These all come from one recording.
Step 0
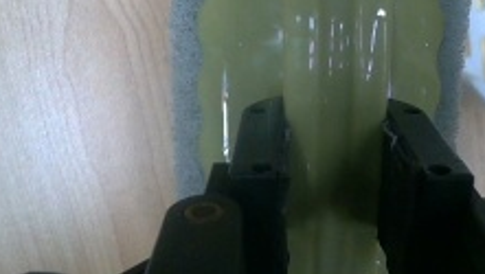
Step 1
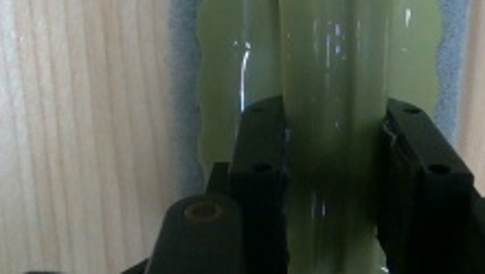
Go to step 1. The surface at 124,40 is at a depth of one hundred fifty-six millimetres.
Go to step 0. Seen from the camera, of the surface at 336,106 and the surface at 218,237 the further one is the surface at 336,106.
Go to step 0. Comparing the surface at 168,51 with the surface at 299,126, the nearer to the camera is the surface at 299,126.
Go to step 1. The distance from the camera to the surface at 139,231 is one hundred seventy-five millimetres.
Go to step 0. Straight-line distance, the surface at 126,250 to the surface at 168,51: seventy-six millimetres.
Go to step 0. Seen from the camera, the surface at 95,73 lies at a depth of one hundred seventy millimetres.
